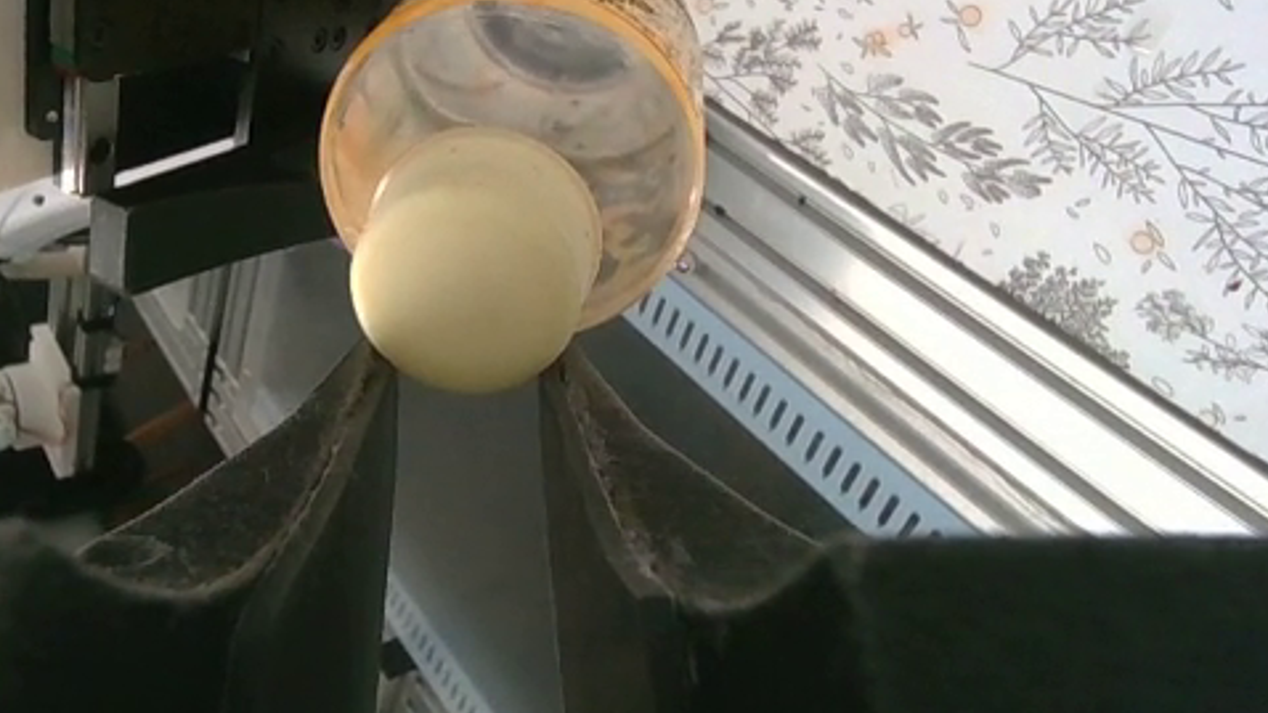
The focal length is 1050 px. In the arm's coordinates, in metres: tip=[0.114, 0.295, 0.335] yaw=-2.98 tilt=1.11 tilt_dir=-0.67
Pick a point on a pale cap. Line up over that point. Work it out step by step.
Pale cap: at (476, 255)
Going straight down, the gripper lands at: (1262, 201)
Error right in the image ≈ 0.015 m, after correcting for the viewing angle (in raw pixels, the point is left of the landing spot)
Error up in the image ≈ 0.018 m, after correcting for the viewing angle (in raw pixels, the point is below the landing spot)
Image right, in the arm's axes = (cos(yaw), sin(yaw)) = (cos(-2.98), sin(-2.98)) = (-0.987, -0.161)
Image up, in the arm's axes = (-sin(yaw), cos(yaw)) = (0.161, -0.987)
Move = error right * image right + error up * image up = 0.015 * (-0.987, -0.161) + 0.018 * (0.161, -0.987) = (-0.012, -0.020) m
Target = tip + move = (0.114, 0.295) + (-0.012, -0.020) = (0.102, 0.275) m
Length of the move = sqrt((-0.012)^2 + (-0.020)^2) = 0.023 m
Lined up to begin with (within 0.02 m)? 0.023 >= 0.02, so no
